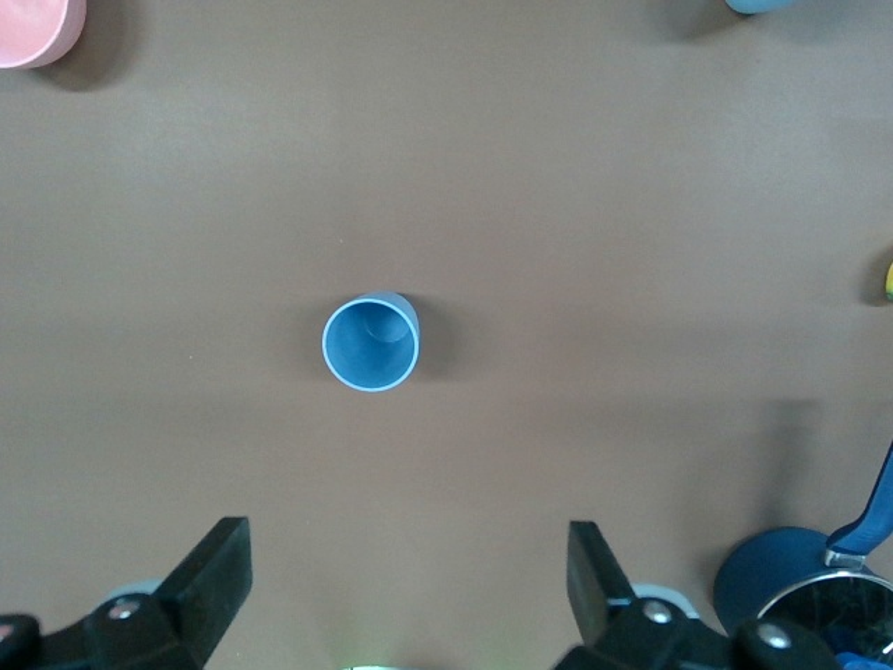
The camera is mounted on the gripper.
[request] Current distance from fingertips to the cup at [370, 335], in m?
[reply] Approx. 0.382 meters
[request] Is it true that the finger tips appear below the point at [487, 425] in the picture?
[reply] Yes
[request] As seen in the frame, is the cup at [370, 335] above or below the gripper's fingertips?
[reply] Above
